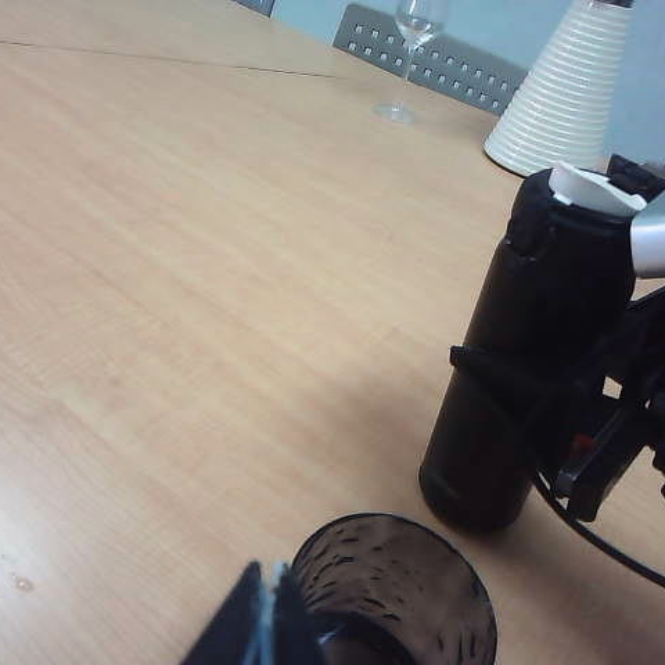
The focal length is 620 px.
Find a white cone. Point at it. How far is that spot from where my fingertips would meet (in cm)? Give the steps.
Where the fingertips would meet: at (269, 579), depth: about 21.8 cm
White cone: at (553, 121), depth: about 85.0 cm
Forward = object depth - fingertip depth = 85.0 - 21.8 = 63.2 cm
Right of the fingertips: about 32.8 cm
Down from the fingertips: about -37.4 cm
Distance = sqrt(forward^2 + right^2 + down^2) = sqrt(63.2^2 + 32.8^2 + (-37.4)^2) = 80.4 cm
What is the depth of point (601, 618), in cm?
34.5
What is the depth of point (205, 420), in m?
0.40
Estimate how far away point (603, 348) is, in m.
0.27
